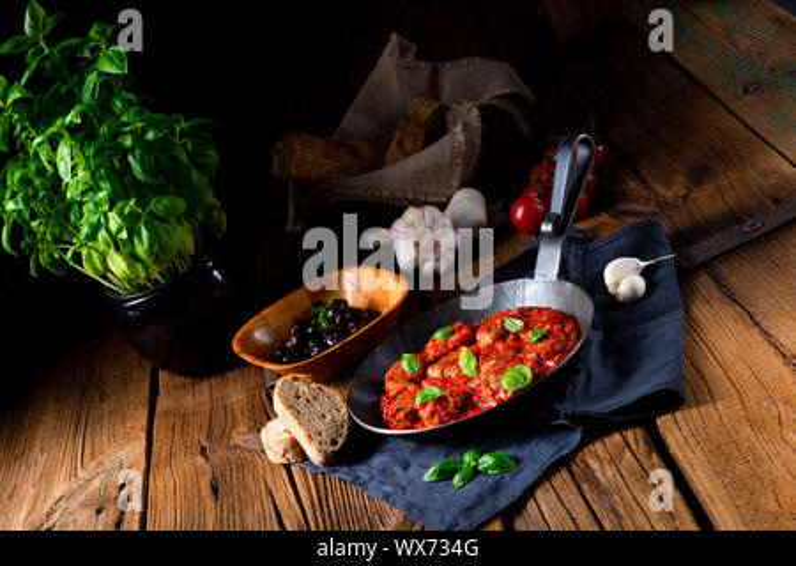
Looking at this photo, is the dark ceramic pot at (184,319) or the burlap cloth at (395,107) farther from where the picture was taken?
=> the burlap cloth
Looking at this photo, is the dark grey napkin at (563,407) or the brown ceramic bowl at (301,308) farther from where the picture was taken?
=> the brown ceramic bowl
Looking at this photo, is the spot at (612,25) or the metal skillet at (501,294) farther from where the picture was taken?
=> the spot at (612,25)
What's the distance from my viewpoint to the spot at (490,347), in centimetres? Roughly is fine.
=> about 103 cm
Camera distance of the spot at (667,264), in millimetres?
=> about 1095 mm
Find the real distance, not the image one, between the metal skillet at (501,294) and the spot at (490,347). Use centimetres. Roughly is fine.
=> about 9 cm
